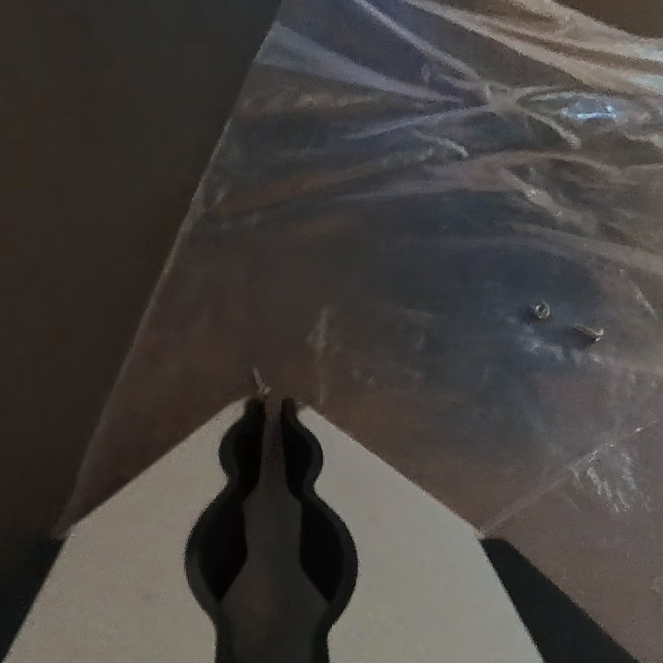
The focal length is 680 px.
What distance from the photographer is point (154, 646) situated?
7.2 centimetres

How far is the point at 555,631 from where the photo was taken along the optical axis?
0.254 ft

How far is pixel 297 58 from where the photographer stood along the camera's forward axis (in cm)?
19.6

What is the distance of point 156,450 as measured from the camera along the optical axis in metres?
0.14

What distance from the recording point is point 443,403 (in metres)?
0.16

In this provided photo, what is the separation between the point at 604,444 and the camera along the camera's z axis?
0.533 ft

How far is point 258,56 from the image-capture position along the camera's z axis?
7.66 inches

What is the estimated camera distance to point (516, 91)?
202 mm

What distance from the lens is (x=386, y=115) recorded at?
193 mm
